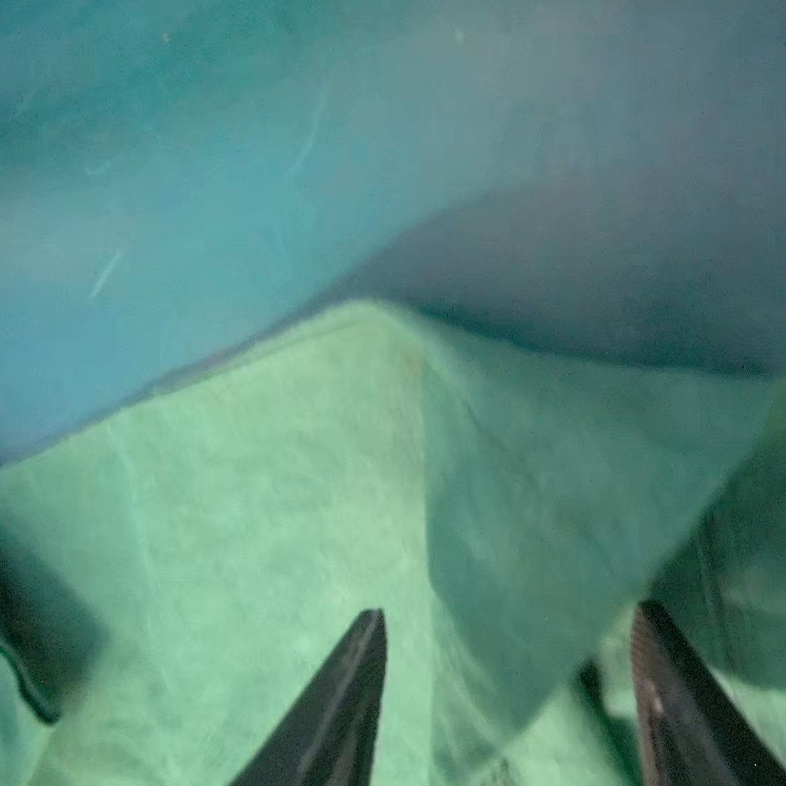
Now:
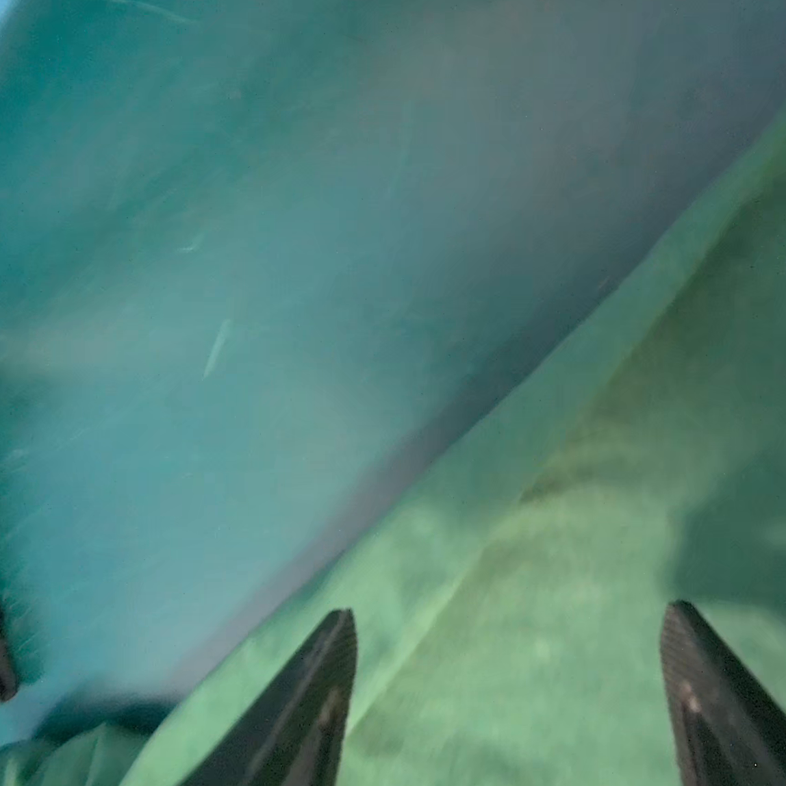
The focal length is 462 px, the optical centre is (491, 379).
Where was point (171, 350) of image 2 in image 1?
[57, 266]
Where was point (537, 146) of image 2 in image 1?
[419, 167]
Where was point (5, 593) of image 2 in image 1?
out of view
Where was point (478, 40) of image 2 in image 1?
[387, 61]
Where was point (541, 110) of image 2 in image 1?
[428, 137]
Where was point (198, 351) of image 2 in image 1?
[85, 274]
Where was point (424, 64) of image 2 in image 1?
[339, 67]
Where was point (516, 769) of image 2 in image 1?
hidden
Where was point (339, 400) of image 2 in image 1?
[213, 352]
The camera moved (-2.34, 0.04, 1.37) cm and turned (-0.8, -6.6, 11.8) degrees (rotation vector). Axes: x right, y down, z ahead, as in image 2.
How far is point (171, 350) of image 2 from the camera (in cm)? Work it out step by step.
In image 1: (57, 266)
Lens distortion: small
Corrected for the turn = (57, 266) rotated by (0.8, 6.6, -11.8) degrees = (134, 348)
Shift in x = 134 - 171 = -37 px
Pixels from centre = 134 - 491 = -357 px
Depth = (focal length · move right - pixels from centre · move ahead) / shift = (462 · (-2.34) - (-357) · 1.37) / (-37) = (-1081.08 - (-489.09)) / (-37) = -591.99 / (-37) = 16.0 cm
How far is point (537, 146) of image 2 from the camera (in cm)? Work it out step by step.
In image 1: (419, 167)
Lens distortion: small, but non-square pixels can throw off triangulation
Depth ≈ 9.6 cm
